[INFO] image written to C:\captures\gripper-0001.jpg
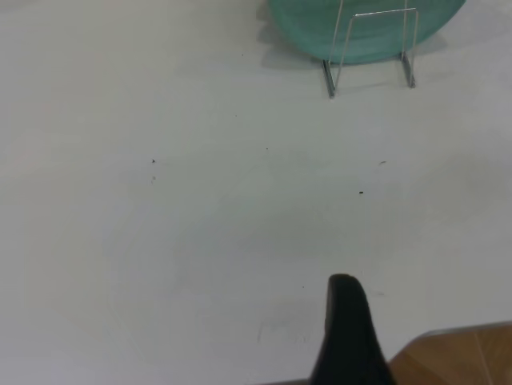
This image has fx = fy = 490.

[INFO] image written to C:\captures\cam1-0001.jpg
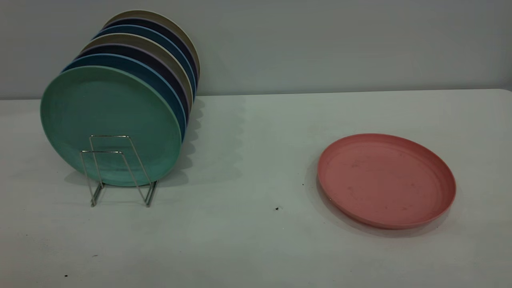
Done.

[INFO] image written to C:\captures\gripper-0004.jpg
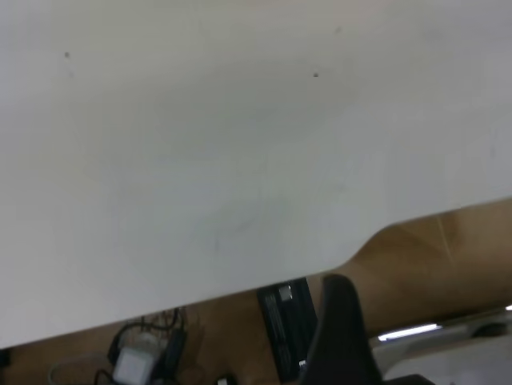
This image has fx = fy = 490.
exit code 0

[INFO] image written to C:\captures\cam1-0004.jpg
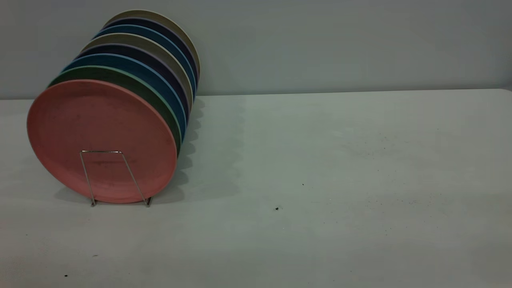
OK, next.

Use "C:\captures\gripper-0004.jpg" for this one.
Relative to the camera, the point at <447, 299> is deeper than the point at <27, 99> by 70.5 cm.
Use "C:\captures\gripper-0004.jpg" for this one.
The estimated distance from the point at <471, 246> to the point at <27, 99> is 100.8 cm.
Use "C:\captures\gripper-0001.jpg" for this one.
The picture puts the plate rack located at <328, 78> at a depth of 52.8 cm.
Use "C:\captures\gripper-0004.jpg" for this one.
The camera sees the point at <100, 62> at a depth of 42.3 cm.
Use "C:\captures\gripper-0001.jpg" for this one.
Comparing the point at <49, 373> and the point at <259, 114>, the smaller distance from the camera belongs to the point at <49, 373>.
